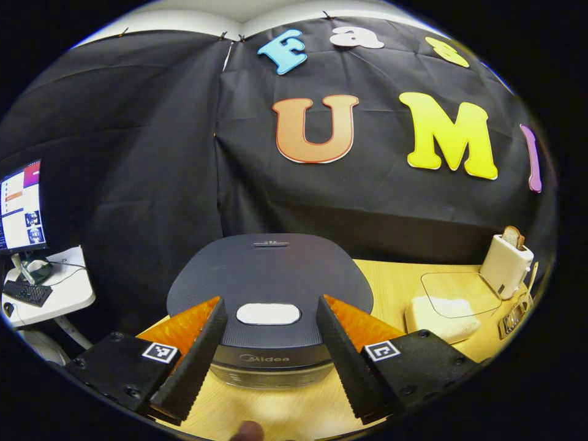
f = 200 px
pixel (238, 326) or pixel (308, 271) farther away: Pixel (308, 271).
camera distance pixel (421, 200) minus pixel (296, 351): 357 mm.
pixel (308, 271) ↔ pixel (296, 351) distance: 105 mm.
depth of pixel (316, 218): 610 mm.
farther from viewpoint pixel (213, 207) vs pixel (431, 233): Pixel (213, 207).
d(pixel (316, 218), pixel (431, 233)): 375 mm.
